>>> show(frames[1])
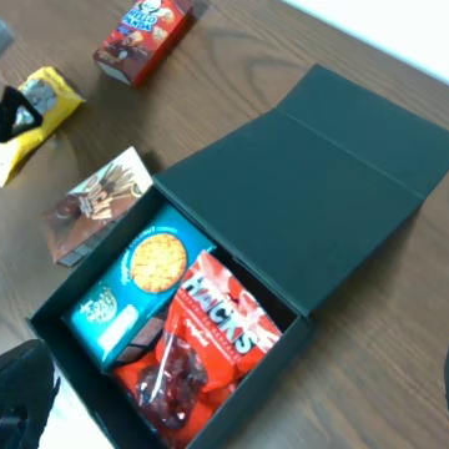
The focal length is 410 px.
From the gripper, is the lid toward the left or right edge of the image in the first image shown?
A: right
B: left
A
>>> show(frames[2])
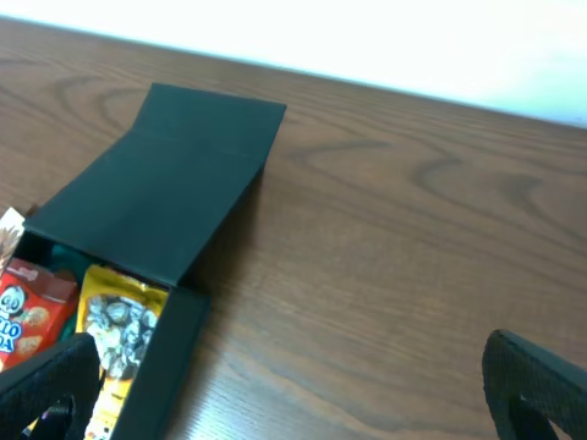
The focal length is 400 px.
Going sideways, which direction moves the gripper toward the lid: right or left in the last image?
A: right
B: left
B
